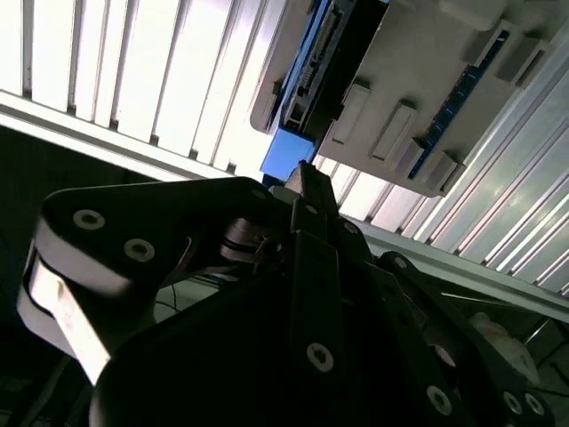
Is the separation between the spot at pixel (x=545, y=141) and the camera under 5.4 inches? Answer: no
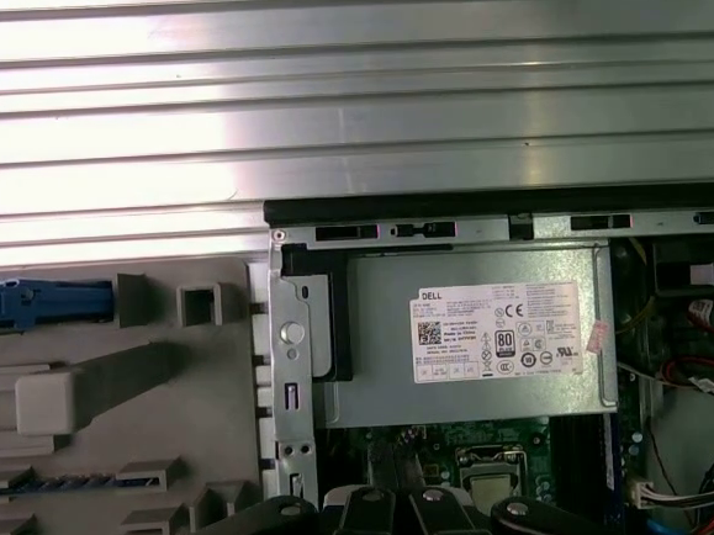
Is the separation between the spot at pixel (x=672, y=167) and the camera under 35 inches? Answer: yes
